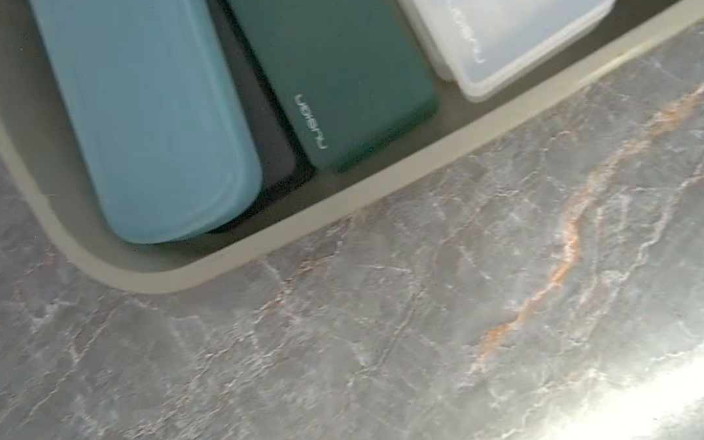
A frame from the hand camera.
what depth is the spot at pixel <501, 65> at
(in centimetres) 17.5 centimetres
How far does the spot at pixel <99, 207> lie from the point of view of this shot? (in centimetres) 23.3 centimetres
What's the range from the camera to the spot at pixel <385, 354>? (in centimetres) 24.1 centimetres
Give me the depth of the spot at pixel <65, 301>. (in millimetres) 294 millimetres
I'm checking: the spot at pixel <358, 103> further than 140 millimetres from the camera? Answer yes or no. yes
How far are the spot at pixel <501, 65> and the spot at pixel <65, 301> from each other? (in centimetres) 28.1 centimetres
